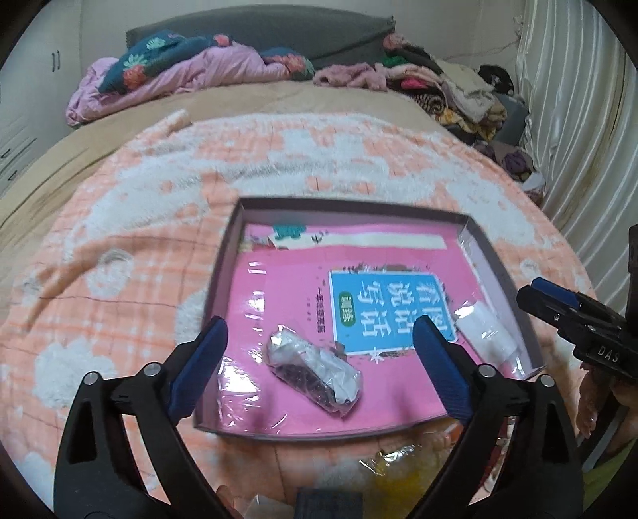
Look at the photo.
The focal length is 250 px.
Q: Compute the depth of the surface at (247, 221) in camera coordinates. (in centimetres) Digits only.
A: 28
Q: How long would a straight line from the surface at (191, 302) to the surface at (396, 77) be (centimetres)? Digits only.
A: 172
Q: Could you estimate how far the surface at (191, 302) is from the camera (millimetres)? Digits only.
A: 203
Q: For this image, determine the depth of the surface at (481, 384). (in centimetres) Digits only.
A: 6
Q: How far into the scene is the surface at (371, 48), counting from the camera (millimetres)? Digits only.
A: 1369
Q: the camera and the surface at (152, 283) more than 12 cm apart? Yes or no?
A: Yes
